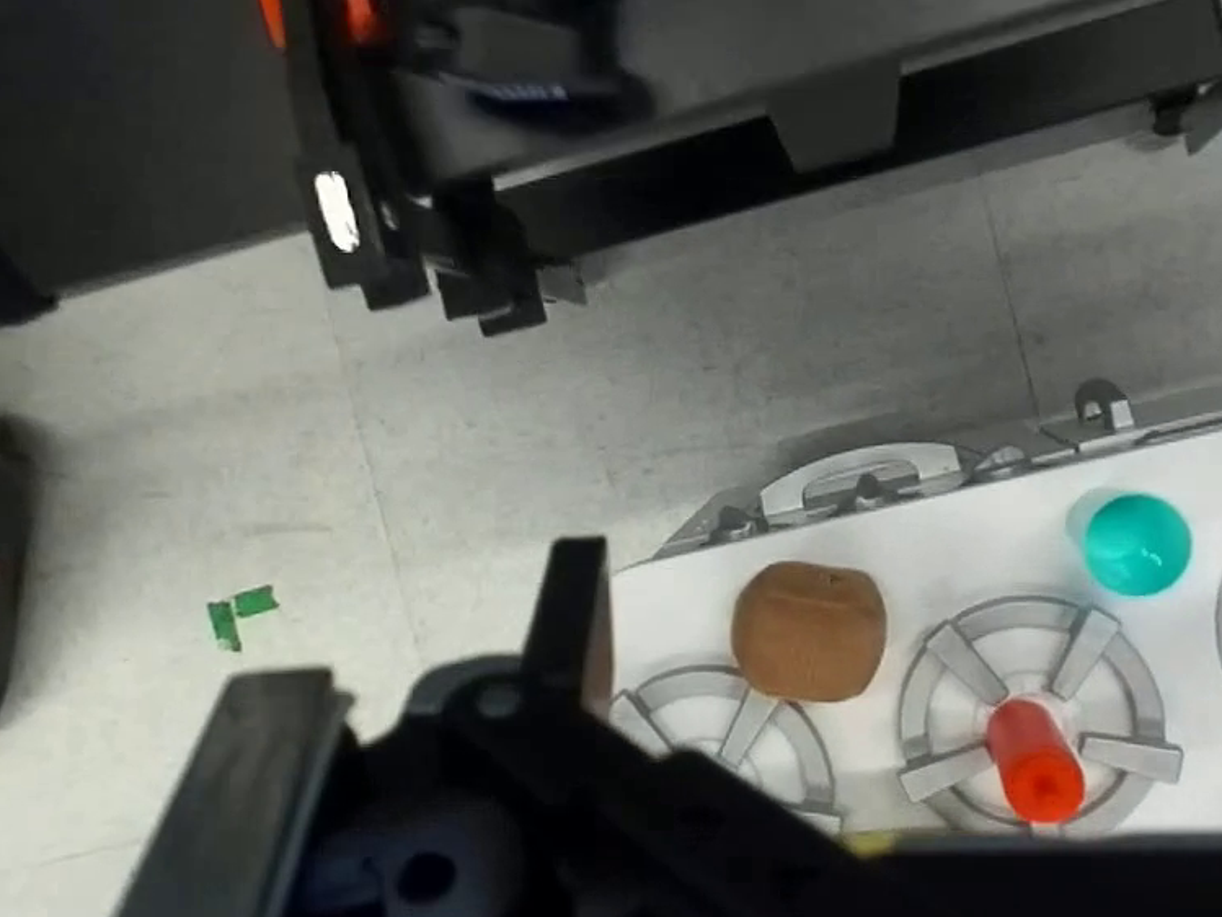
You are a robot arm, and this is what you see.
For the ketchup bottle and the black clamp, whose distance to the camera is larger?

the ketchup bottle

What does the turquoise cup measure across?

5.0 centimeters

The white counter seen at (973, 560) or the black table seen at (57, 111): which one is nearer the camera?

the black table

